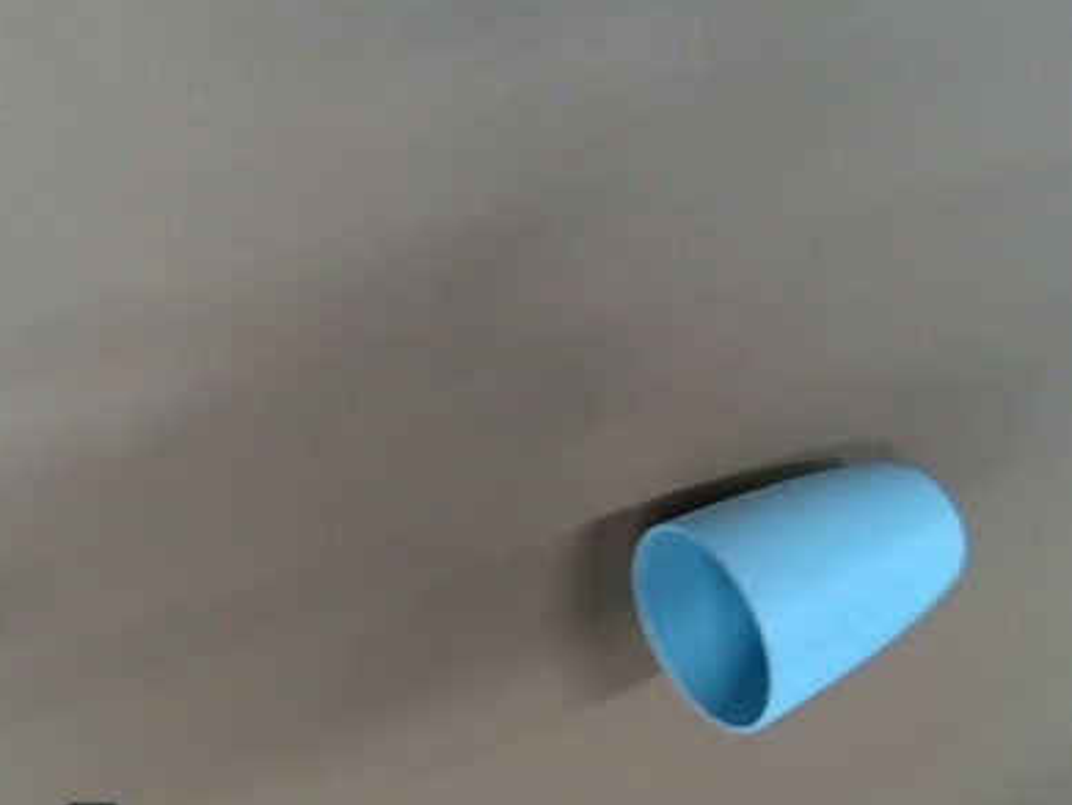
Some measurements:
How wide must the gripper open to fit around the cup at (775,588)?
1: 4.7 centimetres
2: 6.9 centimetres
3: 10.1 centimetres
2
Guess how far the cup at (775,588) is from the lens.
1: 34.9 centimetres
2: 18.3 centimetres
1
So how long's the cup at (775,588)?
1: 5.8 centimetres
2: 12.2 centimetres
3: 26.0 centimetres
2
